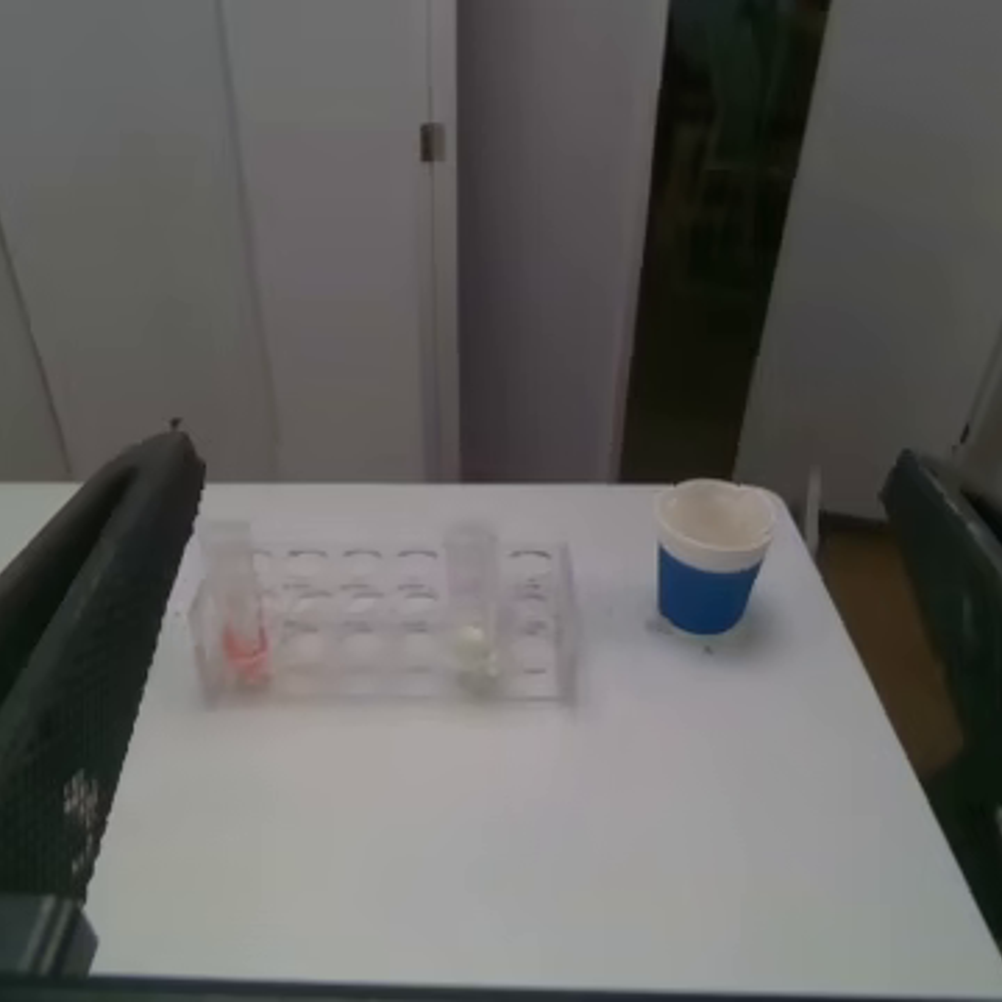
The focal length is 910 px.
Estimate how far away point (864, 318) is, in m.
1.595
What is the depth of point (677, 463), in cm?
206.1
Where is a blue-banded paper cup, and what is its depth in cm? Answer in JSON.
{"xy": [716, 516], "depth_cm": 60.1}
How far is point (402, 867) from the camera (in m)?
0.490
